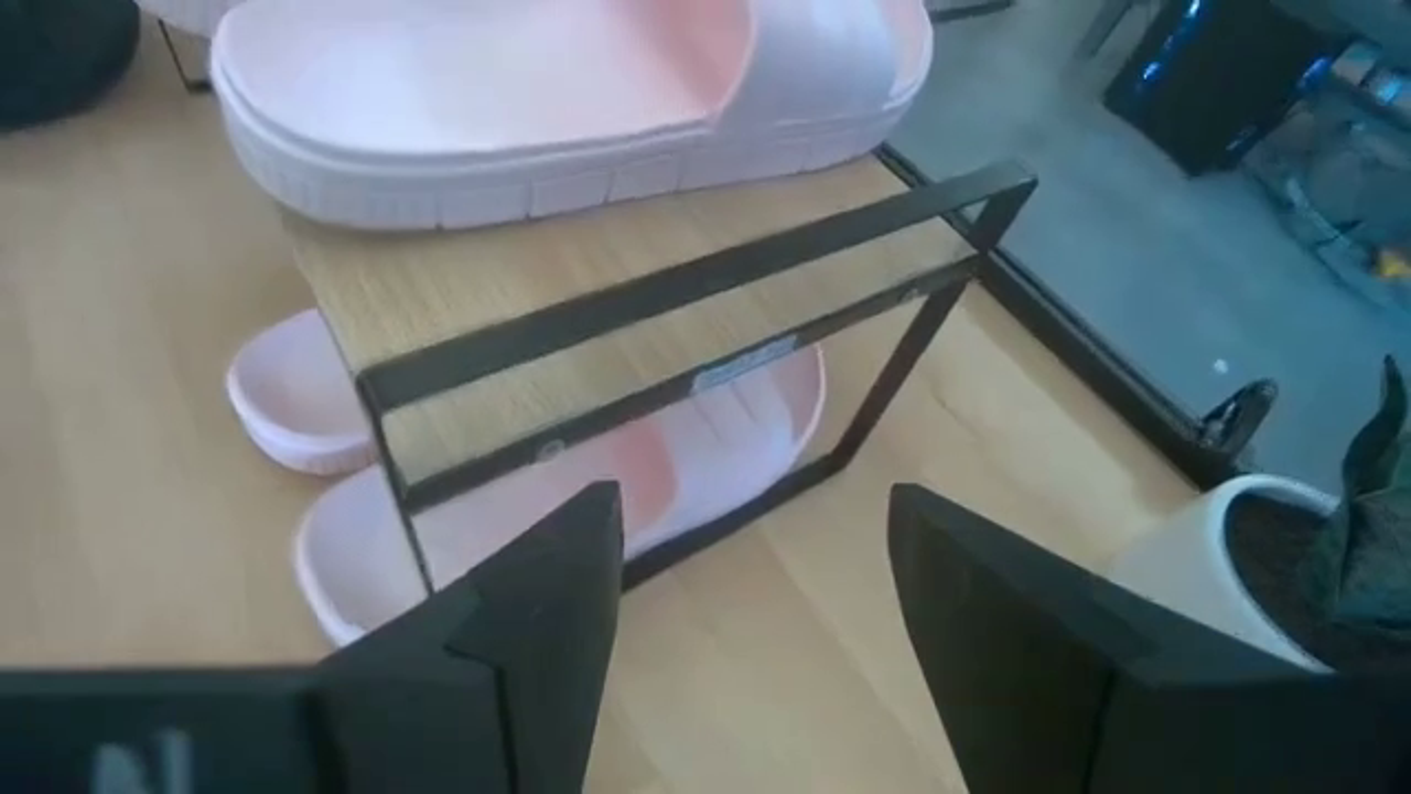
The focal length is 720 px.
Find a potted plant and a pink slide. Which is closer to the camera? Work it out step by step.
Potted plant: pixel (1275, 561), depth ~ 29.7 cm
Pink slide: pixel (433, 113), depth ~ 18.9 cm
Compare the depths: 18.9 < 29.7
Answer: pink slide
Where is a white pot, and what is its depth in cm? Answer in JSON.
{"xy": [1173, 565], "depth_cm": 30.5}
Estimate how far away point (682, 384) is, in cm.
17.5
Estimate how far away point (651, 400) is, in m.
0.17
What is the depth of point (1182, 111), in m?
2.25
